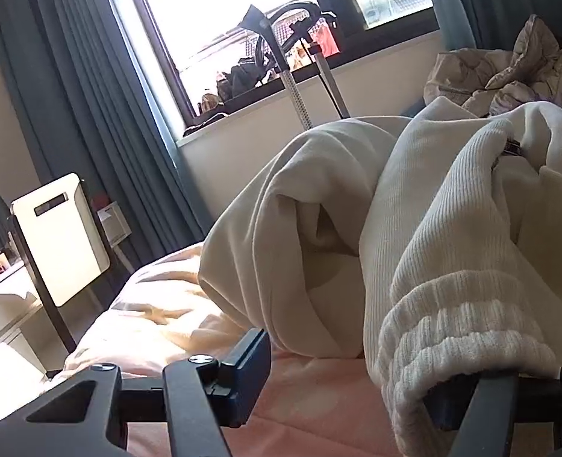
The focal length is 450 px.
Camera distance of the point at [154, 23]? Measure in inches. about 74.7 in
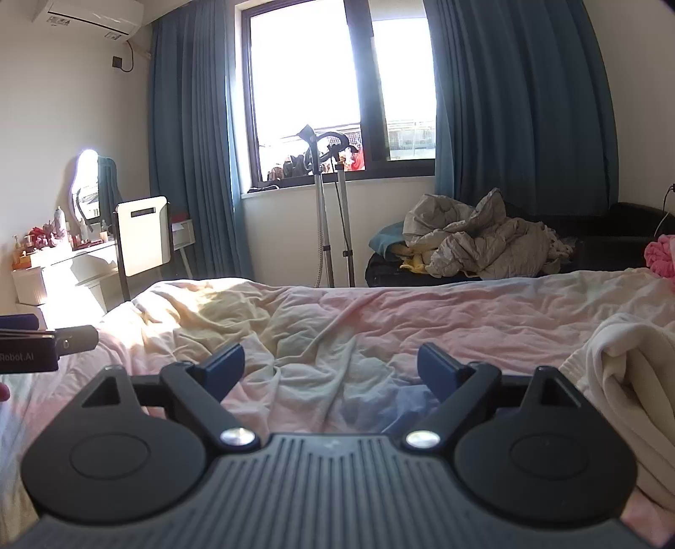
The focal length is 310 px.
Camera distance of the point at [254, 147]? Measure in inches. about 77.4 in
